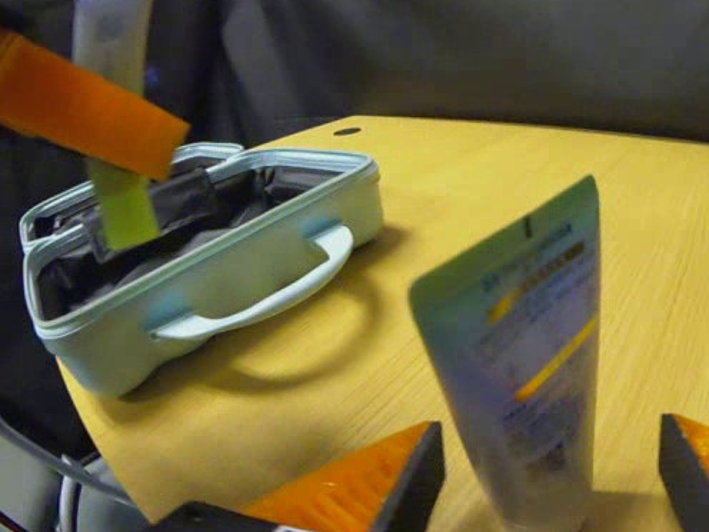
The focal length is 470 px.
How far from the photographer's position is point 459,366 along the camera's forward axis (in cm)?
8.8

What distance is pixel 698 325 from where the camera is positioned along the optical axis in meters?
0.23

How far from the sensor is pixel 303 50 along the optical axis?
38.08 inches

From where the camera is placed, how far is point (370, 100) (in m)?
0.91

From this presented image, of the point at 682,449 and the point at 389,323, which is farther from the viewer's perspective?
the point at 389,323

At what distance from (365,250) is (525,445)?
0.32m

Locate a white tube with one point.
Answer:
[518, 362]

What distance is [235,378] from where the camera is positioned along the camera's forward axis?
0.991ft

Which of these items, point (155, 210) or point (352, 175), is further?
point (155, 210)

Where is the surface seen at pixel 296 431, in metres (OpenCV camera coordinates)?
(-0.041, 0.104, 0.249)

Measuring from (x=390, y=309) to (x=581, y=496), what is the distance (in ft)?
0.71

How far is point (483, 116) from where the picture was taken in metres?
0.76

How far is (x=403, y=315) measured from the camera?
1.060ft

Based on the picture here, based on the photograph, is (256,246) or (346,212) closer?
(256,246)

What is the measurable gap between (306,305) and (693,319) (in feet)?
0.92

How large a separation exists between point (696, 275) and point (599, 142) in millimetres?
385

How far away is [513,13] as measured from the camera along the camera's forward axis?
619 mm

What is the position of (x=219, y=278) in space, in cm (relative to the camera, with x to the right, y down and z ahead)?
(-10.1, 1.1, 32.8)
